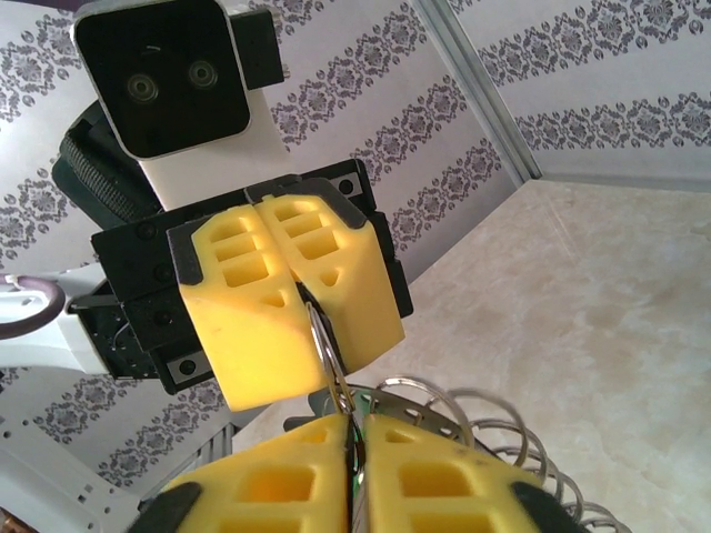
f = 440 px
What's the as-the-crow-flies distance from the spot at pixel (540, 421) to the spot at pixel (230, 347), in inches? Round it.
I get 16 inches.
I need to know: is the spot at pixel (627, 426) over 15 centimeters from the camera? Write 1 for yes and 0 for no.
1
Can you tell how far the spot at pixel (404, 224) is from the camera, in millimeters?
I'd estimate 807 millimeters.
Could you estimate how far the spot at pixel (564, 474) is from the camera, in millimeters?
354 millimeters from the camera.
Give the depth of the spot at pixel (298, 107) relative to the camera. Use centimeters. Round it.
71 centimeters, roughly.
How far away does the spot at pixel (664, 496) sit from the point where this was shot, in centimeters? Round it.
I'd estimate 31 centimeters.
